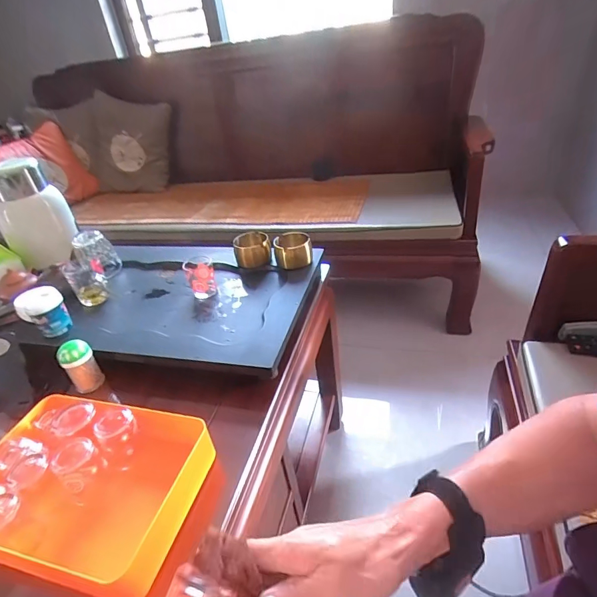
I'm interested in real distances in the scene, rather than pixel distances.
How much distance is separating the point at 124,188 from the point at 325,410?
1.576 metres

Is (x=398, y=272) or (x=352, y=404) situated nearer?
(x=398, y=272)

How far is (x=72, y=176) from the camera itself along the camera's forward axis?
6.465ft

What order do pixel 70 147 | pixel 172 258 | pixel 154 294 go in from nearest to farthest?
pixel 154 294
pixel 172 258
pixel 70 147

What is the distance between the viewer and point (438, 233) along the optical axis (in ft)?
4.052

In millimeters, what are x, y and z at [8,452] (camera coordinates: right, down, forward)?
(-365, 195, 499)

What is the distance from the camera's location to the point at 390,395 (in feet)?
5.107

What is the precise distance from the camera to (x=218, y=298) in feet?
2.509

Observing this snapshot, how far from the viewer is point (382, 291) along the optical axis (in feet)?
4.951

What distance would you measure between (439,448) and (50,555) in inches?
35.88

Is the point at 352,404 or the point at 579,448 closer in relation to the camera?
the point at 579,448

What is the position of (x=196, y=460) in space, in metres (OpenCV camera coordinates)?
(-0.129, 0.204, 0.499)

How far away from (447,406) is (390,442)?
21.2 centimetres

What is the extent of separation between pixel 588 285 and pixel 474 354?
0.748 meters

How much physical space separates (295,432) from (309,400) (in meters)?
0.154

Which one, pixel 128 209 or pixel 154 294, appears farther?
pixel 128 209

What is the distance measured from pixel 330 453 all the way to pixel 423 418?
0.947 feet

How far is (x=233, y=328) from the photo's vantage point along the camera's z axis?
679 millimetres

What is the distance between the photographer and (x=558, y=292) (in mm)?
729

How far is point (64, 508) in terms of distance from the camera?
1.584 ft

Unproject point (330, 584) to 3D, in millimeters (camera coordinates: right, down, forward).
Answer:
(22, 196, 271)

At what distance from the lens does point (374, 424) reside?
1.629 metres

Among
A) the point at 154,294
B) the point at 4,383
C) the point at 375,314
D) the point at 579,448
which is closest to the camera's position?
the point at 579,448
